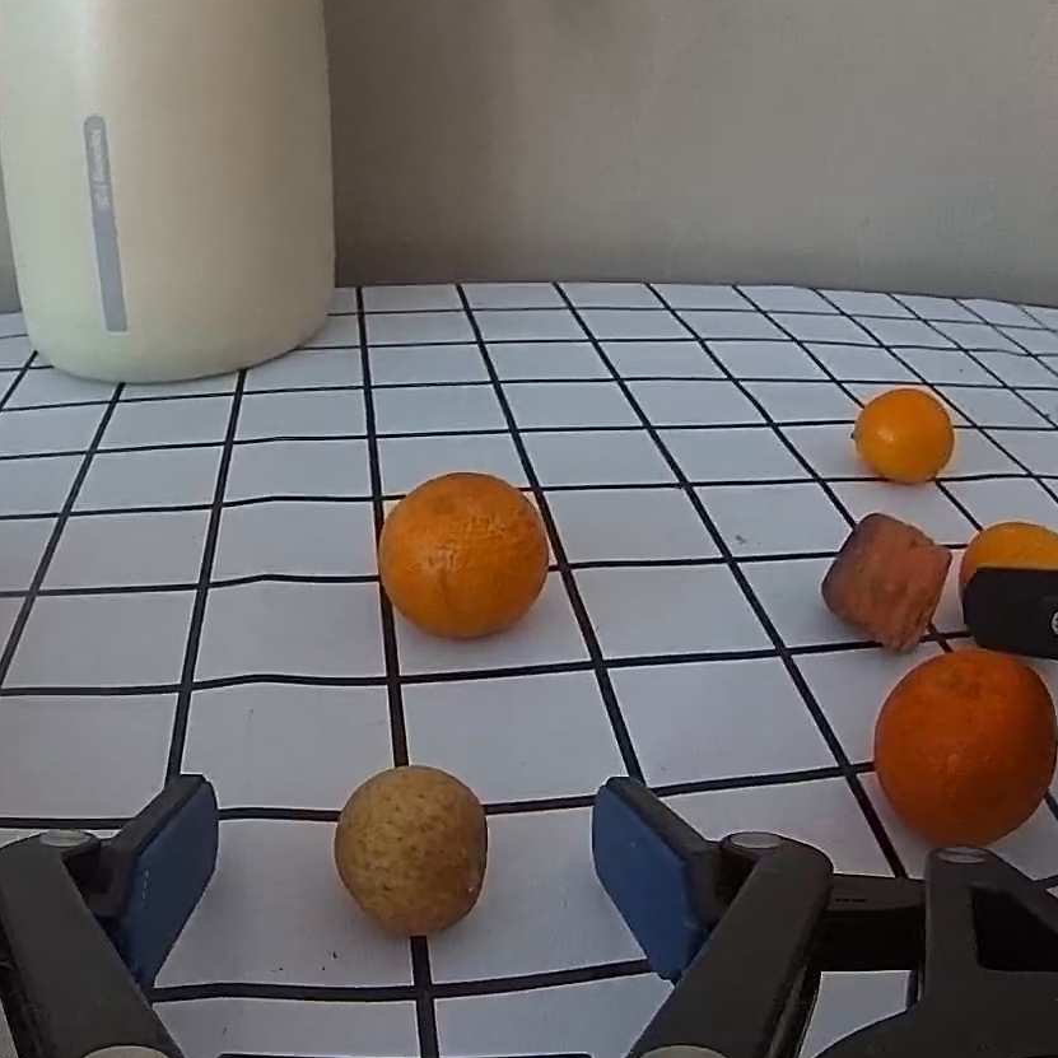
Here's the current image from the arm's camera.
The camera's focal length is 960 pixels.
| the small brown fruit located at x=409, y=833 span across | 2.5 cm |
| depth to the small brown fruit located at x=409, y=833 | 14.7 cm |
